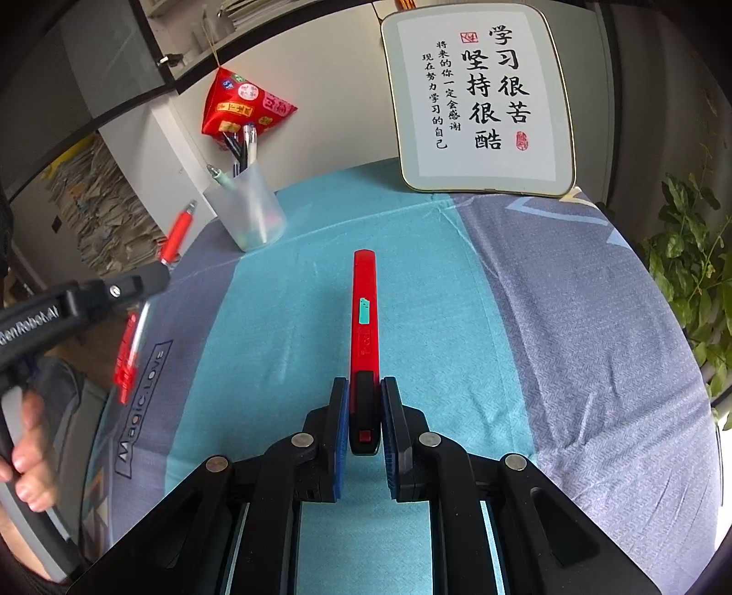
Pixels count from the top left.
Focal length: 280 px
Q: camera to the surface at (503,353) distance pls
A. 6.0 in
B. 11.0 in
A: A
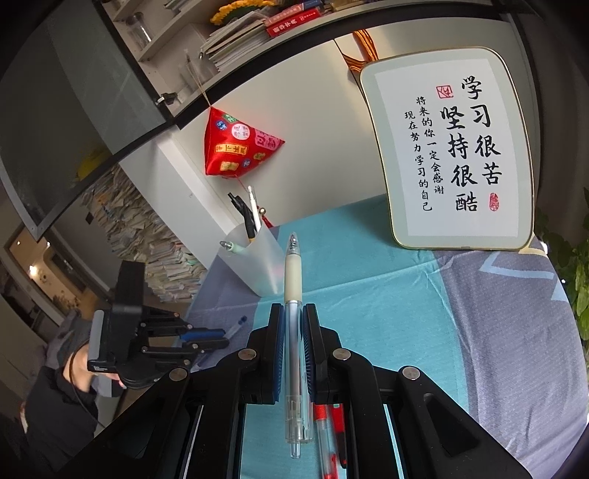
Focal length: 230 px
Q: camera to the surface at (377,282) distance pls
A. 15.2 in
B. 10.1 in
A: B
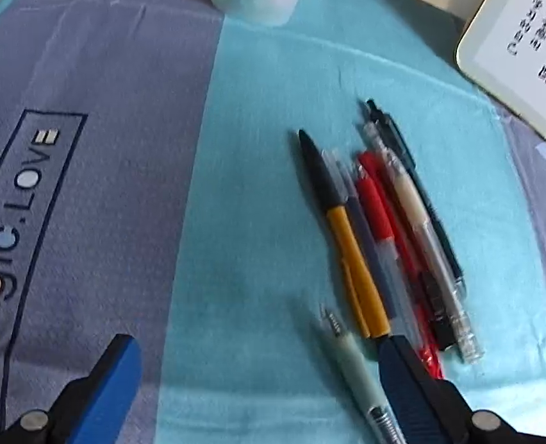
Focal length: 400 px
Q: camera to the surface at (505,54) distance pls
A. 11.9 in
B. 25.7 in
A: A
